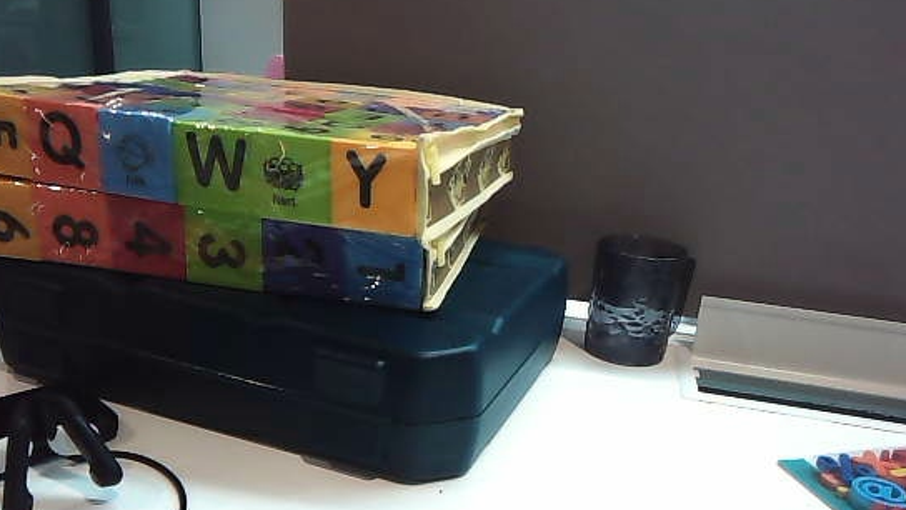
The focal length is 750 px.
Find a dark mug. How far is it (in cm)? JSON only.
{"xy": [645, 272], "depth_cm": 63.4}
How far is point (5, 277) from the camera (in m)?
0.511
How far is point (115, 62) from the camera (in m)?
2.509
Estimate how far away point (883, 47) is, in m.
0.605
